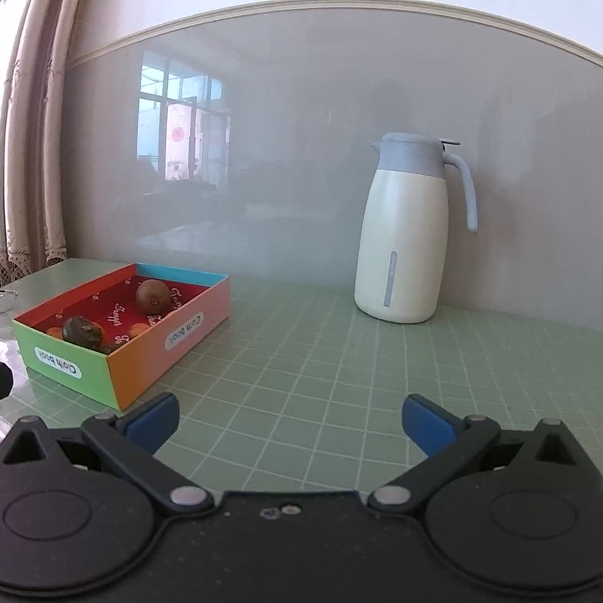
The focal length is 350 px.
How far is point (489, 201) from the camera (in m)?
0.481
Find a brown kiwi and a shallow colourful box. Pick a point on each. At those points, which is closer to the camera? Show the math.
Brown kiwi: pixel (152, 296), depth ~ 43.0 cm
Shallow colourful box: pixel (82, 367), depth ~ 25.6 cm
Comparison: 25.6 < 43.0
Closer to the camera: shallow colourful box
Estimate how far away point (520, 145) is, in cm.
42.9
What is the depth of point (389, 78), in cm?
45.4
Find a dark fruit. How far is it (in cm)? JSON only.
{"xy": [82, 329], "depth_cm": 28.9}
